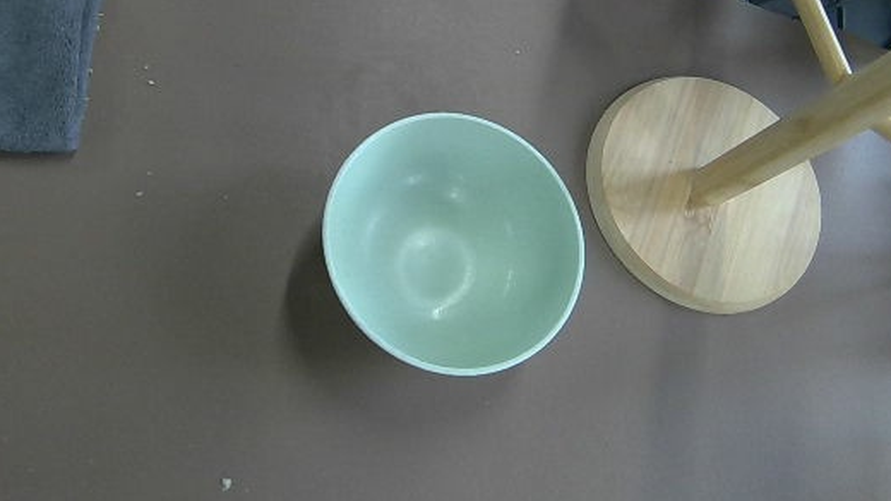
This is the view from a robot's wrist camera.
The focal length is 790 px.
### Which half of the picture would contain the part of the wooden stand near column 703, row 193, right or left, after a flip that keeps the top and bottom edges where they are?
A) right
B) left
B

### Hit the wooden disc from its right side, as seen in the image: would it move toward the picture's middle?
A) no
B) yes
B

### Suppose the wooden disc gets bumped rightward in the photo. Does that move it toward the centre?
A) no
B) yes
A

